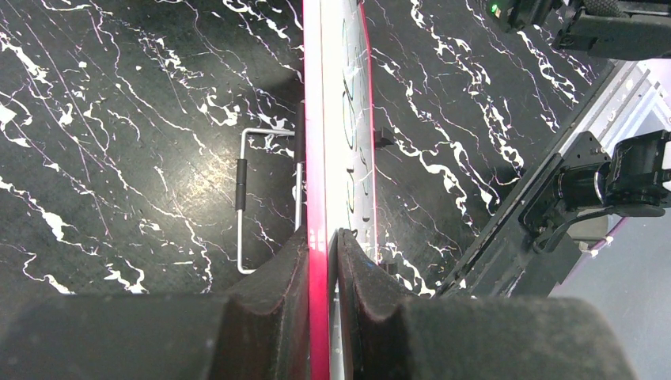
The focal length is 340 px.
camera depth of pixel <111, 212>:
32.4cm
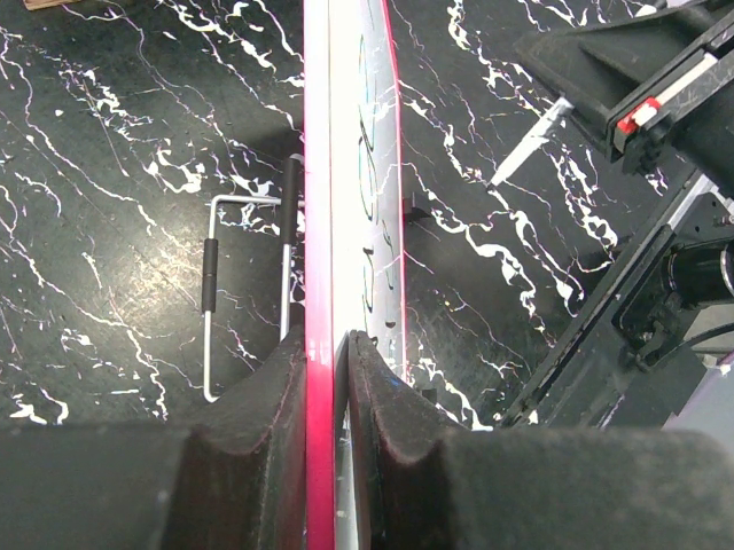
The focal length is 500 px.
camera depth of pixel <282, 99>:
39.6cm
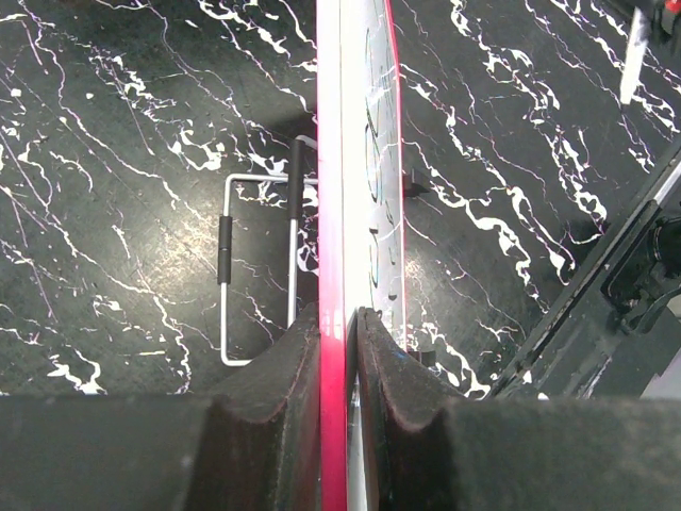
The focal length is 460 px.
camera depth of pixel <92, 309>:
33.7cm
